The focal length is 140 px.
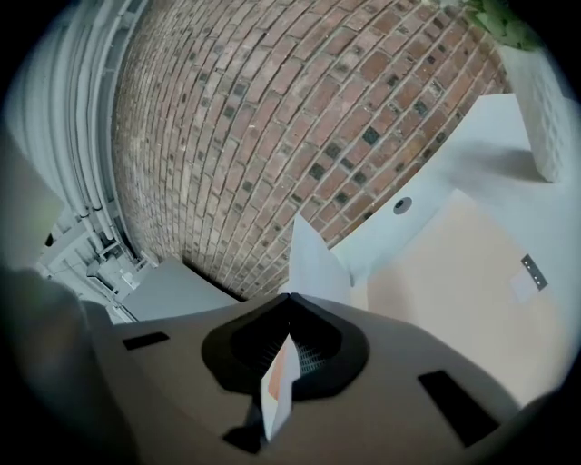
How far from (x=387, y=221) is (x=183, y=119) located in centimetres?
81.4

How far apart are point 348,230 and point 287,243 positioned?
0.848ft

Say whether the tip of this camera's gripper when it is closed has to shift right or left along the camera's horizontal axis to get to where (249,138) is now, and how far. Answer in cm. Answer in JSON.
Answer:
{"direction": "left", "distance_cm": 12.8}

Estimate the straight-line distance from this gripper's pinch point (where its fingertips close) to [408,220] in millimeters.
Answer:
338

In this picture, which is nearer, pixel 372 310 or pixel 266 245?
pixel 372 310

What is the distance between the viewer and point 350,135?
0.326 meters

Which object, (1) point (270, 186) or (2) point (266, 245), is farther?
(2) point (266, 245)

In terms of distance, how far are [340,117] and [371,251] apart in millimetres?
376

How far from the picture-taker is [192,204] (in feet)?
1.975

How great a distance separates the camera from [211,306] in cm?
76.5

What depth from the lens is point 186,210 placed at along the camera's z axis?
2.076ft

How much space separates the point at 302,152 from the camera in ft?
1.253

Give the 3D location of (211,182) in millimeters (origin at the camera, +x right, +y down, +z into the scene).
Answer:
(-327, -186, 506)

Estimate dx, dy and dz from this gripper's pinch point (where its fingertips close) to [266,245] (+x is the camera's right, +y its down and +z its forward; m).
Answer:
(-0.106, 0.034, 0.518)

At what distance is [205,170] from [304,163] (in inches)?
15.80

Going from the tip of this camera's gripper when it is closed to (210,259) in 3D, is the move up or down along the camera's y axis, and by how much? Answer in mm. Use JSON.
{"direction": "down", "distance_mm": 162}

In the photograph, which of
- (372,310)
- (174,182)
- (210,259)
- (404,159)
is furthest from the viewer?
(210,259)

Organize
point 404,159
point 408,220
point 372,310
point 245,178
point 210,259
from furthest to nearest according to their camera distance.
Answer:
point 210,259
point 245,178
point 404,159
point 408,220
point 372,310

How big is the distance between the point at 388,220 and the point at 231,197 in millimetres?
560

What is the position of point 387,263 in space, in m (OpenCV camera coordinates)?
(0.214, 0.082, 0.262)

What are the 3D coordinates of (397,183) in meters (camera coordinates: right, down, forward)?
(0.335, -0.139, 0.357)

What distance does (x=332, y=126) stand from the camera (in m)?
0.325

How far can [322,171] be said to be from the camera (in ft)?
1.313

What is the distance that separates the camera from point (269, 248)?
630 millimetres

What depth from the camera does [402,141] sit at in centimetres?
29.0

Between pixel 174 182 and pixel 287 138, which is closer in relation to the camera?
pixel 287 138

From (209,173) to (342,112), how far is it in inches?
20.44
